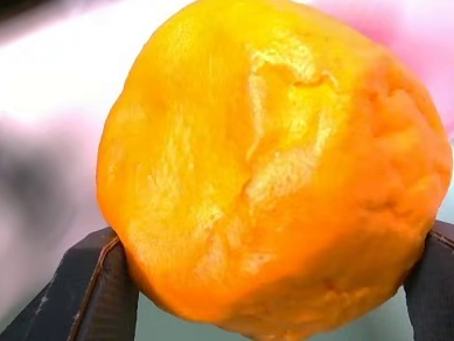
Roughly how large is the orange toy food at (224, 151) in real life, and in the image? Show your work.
Physical size ≈ 6.5 cm
Edges: (119, 99), (421, 250)
Size in the image = √((421 - 119)² + (250 - 99)²) = 338 px
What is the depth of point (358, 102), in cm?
6.8
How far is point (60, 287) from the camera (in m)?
0.07
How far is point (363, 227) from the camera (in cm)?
7.1
